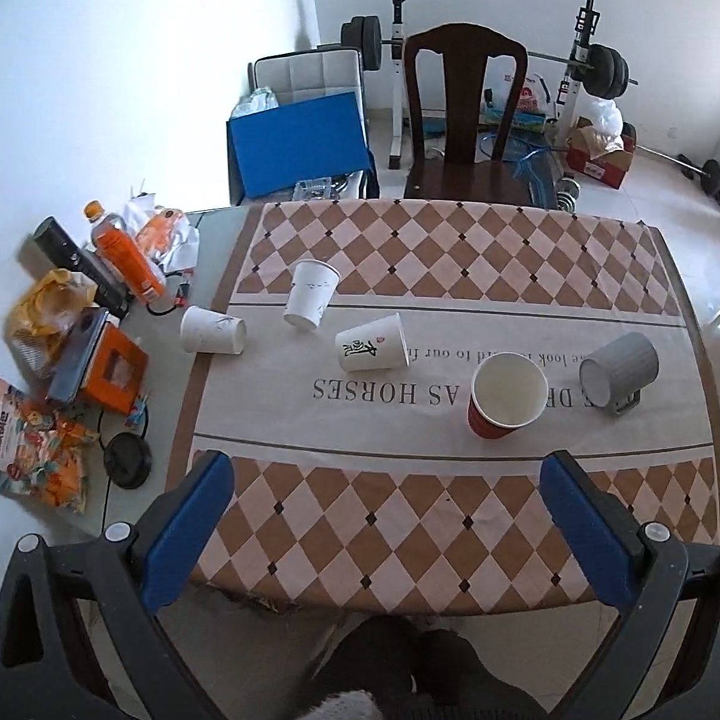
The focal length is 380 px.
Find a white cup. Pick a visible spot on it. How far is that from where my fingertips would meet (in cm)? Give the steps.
Where the fingertips would meet: at (382, 440), depth ≈ 13.1 cm
White cup: at (315, 278), depth ≈ 53.8 cm
Forward = object depth - fingertip depth = 53.8 - 13.1 = 40.7 cm
Right of the fingertips ≈ -9.8 cm
Down from the fingertips ≈ -12.9 cm
Straight-line distance = √(forward² + right² + down²) = √(40.7² + (-9.8)² + (-12.9)²) = 43.8 cm
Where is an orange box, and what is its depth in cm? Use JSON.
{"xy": [609, 169], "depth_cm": 173.7}
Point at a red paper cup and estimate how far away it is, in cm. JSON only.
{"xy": [508, 393], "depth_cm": 43.1}
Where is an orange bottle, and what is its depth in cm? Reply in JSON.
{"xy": [113, 243], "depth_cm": 46.9}
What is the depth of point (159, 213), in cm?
66.4
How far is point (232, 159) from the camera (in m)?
1.09
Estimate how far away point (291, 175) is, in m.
1.13
